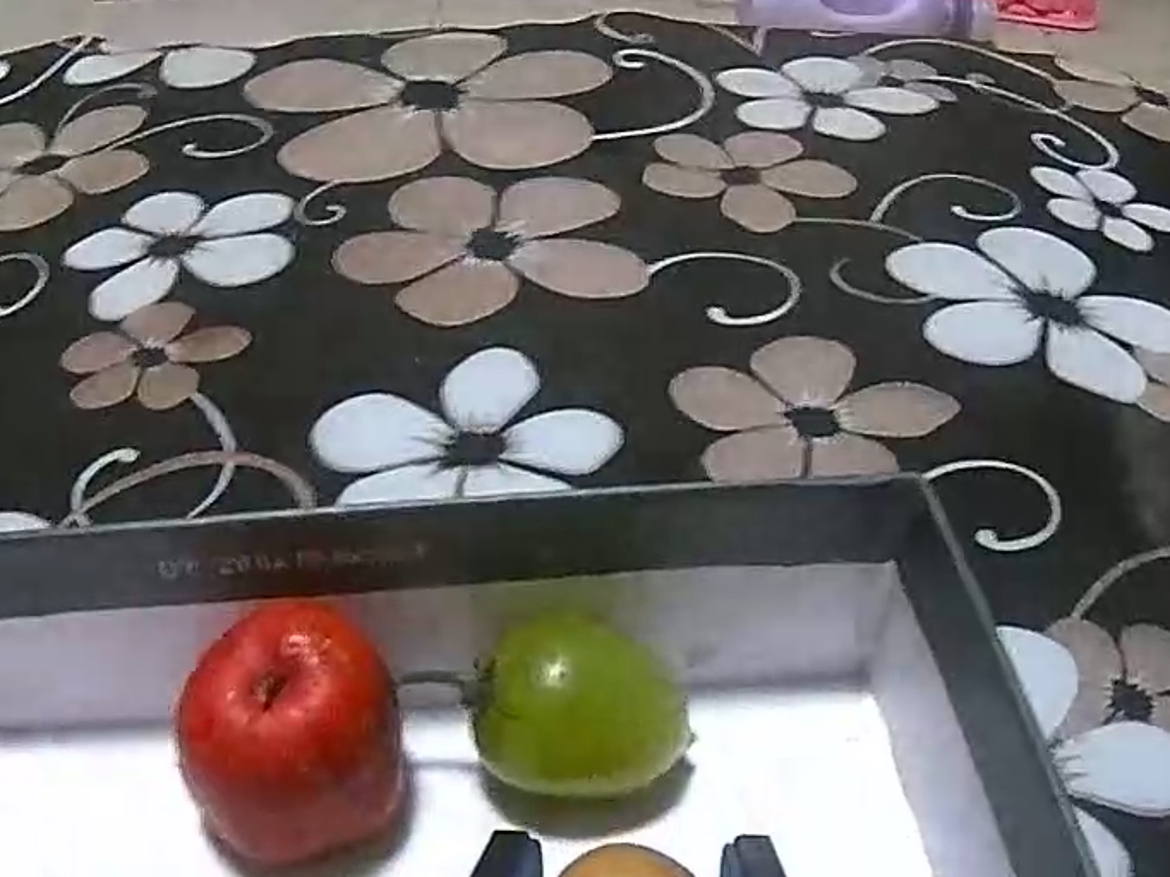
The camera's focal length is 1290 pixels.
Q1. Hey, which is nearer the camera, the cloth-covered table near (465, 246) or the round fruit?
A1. The round fruit is nearer the lens.

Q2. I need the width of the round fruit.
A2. Maybe 3.1 cm.

